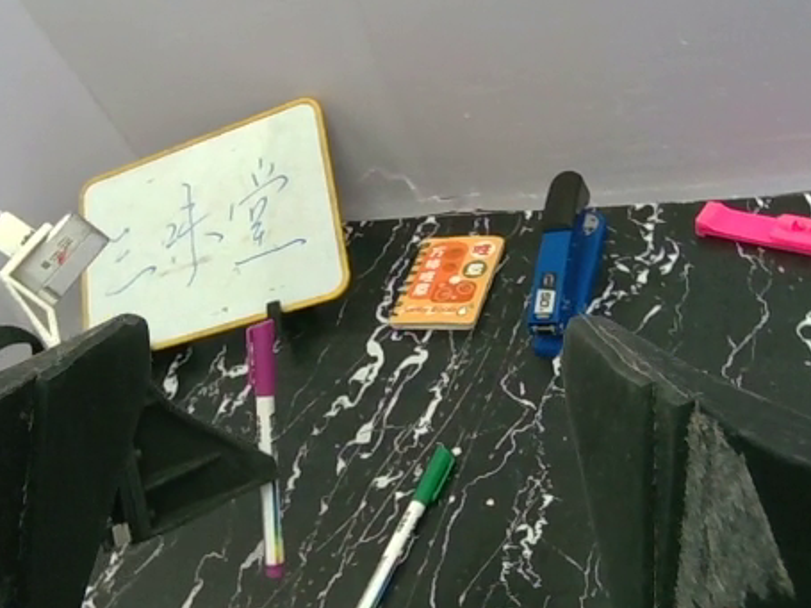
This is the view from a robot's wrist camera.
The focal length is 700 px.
Which way would a fan aimed from the green cap at (441, 464) at the pink bar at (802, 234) push the air, right or left as seen by the camera? Answer: Right
Sweeping your eyes across from the left edge, would the pink bar be seen before or after the midpoint? Answer: After
